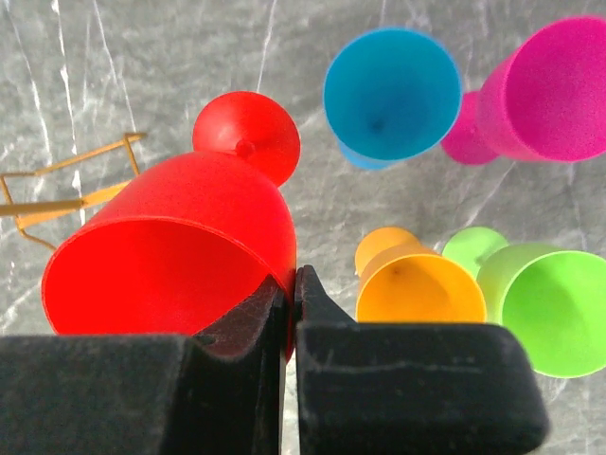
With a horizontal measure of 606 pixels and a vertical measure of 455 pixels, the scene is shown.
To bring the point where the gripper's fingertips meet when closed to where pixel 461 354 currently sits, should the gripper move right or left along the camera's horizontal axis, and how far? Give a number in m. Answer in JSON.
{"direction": "right", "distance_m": 0.017}

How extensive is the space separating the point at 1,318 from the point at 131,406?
577 millimetres

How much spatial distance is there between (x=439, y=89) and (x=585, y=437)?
427 millimetres

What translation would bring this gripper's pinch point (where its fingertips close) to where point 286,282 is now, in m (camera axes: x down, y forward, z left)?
(0.002, -0.032, 0.004)

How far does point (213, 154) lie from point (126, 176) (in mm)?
328

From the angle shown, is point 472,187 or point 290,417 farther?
point 472,187

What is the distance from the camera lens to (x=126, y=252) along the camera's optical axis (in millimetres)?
159

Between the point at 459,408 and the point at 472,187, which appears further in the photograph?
the point at 472,187

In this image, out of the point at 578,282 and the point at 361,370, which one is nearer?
the point at 361,370

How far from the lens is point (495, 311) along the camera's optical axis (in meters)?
0.24

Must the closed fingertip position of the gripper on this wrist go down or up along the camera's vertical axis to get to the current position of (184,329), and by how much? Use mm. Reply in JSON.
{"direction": "down", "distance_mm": 30}

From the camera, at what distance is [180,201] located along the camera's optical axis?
4.40 inches

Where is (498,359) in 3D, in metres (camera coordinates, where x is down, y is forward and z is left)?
(0.012, 0.033, -0.017)

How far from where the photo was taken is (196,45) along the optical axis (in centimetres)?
39.8

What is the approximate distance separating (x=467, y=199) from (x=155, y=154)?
34.4 centimetres

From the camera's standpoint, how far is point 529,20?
36.5 cm

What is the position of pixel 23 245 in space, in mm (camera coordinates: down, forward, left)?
(26, 445, 347)

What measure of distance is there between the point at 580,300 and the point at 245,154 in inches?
9.75

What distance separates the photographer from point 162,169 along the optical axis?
0.431 ft

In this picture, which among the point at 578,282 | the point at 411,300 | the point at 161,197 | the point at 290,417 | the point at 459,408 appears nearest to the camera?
the point at 459,408

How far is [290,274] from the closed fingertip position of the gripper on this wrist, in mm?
23

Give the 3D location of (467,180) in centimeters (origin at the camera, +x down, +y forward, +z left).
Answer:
(-4.6, 38.9, -16.5)

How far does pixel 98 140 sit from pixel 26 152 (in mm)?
92

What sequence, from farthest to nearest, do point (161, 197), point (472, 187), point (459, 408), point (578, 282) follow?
point (472, 187), point (578, 282), point (161, 197), point (459, 408)

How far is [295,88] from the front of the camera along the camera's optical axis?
39.4 cm

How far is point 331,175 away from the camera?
401 mm

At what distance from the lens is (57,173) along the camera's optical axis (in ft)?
1.41
